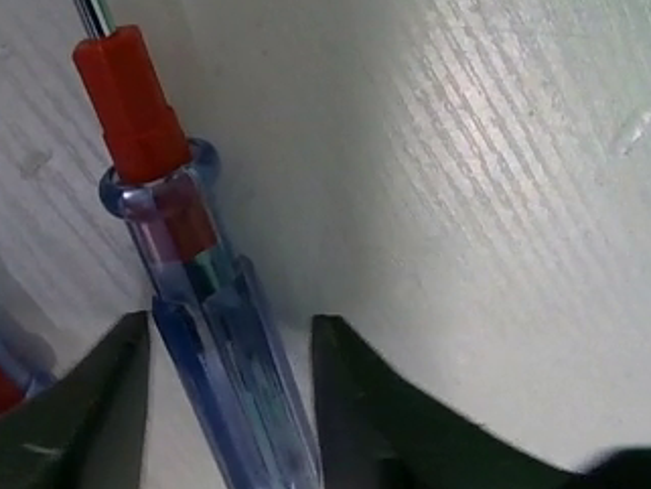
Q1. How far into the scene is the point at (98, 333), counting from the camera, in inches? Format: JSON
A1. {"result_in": 6.1}

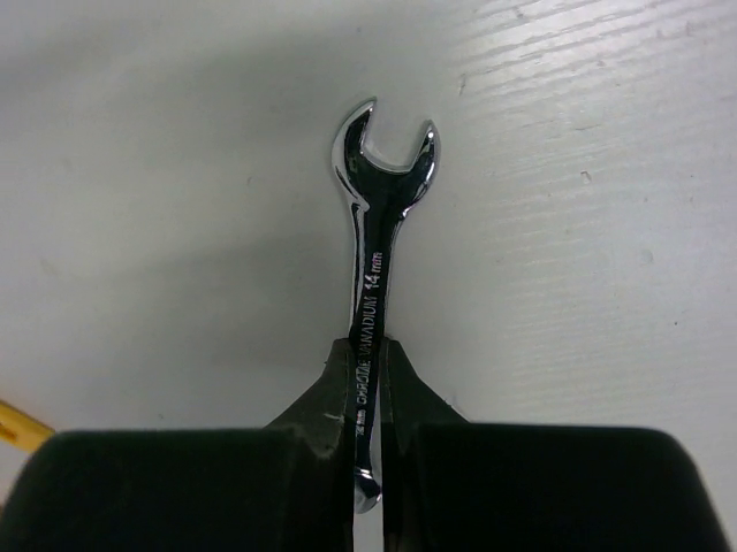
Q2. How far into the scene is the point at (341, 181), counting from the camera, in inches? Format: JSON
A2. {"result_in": 5.1}

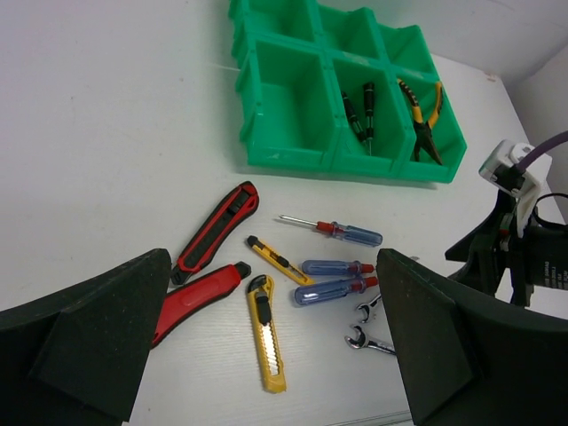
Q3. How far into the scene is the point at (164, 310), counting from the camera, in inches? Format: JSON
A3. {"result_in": 13.5}

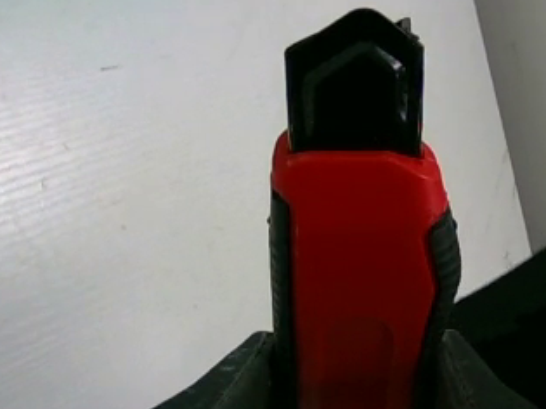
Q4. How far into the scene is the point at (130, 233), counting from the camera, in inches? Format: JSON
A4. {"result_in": 13.4}

